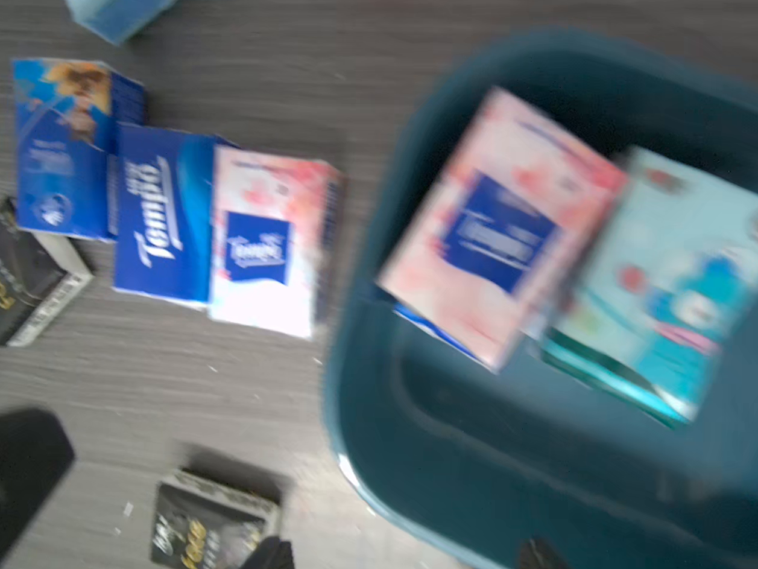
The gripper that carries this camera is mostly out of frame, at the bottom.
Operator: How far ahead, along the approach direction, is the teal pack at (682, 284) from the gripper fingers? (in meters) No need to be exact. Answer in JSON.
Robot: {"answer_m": 0.06}
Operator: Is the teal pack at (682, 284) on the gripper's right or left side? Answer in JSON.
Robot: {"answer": "right"}
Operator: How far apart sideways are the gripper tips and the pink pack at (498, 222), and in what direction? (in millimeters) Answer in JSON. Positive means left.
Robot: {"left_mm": -25}
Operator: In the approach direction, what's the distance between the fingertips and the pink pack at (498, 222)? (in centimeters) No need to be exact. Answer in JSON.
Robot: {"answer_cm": 7}
